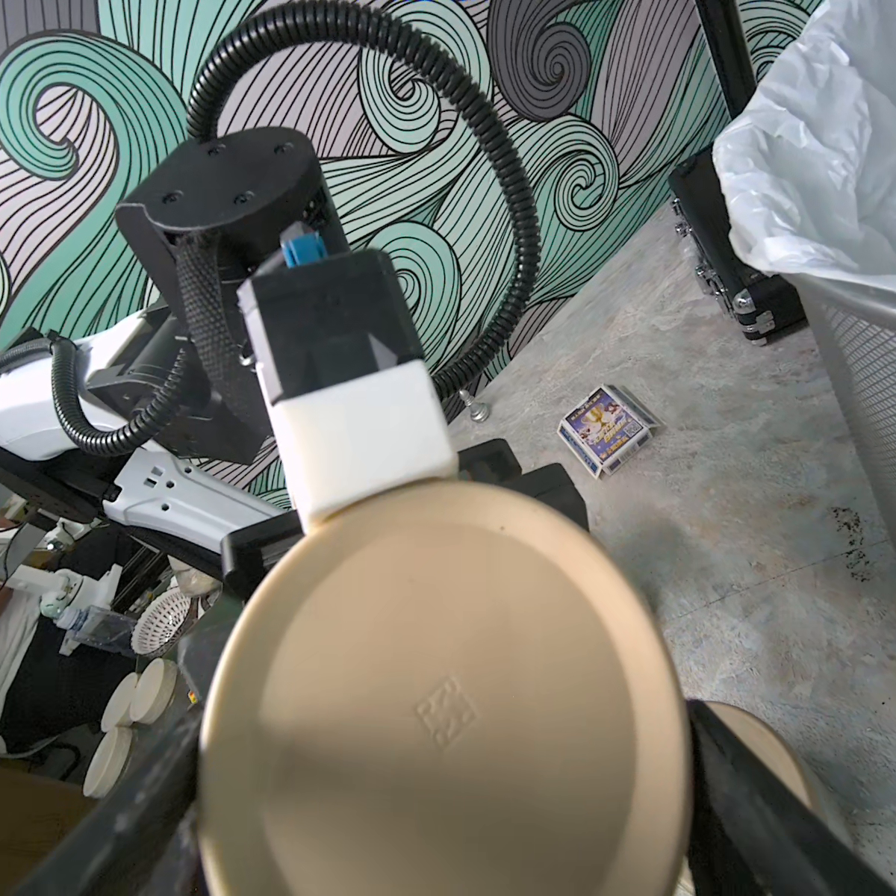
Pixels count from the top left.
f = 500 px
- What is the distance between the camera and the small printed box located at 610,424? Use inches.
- Approximately 21.7 inches.
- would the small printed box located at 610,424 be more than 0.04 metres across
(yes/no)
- yes
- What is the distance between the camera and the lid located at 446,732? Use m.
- The camera is 0.079 metres from the lid located at 446,732.
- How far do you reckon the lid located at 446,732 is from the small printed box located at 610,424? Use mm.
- My estimate is 509 millimetres.
